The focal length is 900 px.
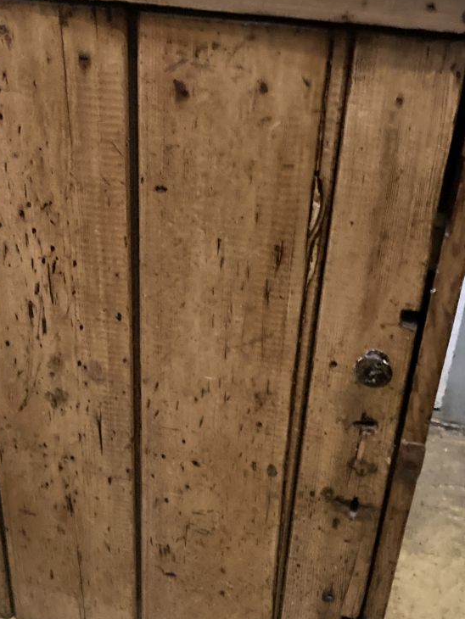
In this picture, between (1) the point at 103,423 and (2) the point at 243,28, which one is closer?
(2) the point at 243,28

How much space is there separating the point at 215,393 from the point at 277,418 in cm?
7

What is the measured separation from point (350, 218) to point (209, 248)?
0.14 meters

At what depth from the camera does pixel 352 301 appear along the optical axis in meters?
0.88

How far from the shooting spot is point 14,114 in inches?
33.6

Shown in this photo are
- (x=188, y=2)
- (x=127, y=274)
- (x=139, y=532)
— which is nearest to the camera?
(x=188, y=2)

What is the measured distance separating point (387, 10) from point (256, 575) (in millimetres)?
679

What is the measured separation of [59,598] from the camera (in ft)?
3.98

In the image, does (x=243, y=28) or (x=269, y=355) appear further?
(x=269, y=355)

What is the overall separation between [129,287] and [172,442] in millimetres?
202

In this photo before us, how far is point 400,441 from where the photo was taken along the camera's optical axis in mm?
955

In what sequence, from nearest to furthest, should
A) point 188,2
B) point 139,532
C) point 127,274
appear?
point 188,2 → point 127,274 → point 139,532

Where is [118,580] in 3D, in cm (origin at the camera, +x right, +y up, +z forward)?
(-15, -35, 117)

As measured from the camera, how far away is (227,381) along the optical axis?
0.96 m

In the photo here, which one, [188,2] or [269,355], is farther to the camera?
[269,355]

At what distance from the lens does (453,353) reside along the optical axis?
1.70 m

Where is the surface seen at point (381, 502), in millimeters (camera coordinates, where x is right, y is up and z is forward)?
(162, -212, 1004)

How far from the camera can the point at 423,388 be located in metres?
0.91

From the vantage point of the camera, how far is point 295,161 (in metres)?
0.81

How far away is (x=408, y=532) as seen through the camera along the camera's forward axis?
1439mm

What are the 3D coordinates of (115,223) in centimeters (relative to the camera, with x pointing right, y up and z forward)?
(-12, 9, 89)

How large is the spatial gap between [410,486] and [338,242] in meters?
0.30
